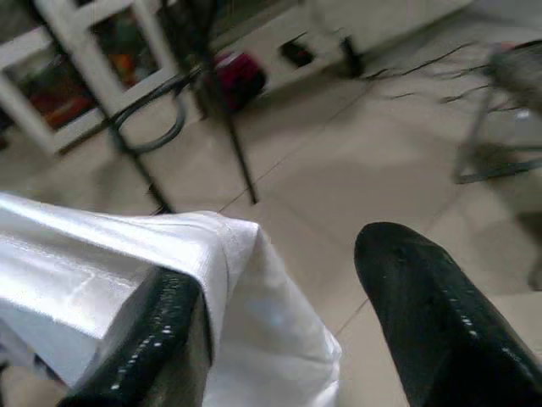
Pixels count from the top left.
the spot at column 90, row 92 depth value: 74.6 cm
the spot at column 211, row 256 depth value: 8.6 cm
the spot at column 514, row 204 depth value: 88.9 cm
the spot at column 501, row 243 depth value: 85.1 cm
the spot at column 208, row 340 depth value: 7.6 cm
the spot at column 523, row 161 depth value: 94.7 cm
